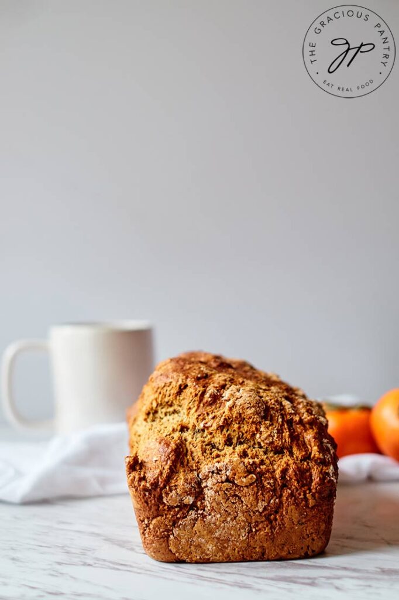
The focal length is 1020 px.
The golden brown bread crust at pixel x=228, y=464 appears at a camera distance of 595 mm.
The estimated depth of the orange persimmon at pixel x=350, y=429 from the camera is 798 mm.
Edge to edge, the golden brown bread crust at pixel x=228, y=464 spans 129 mm.
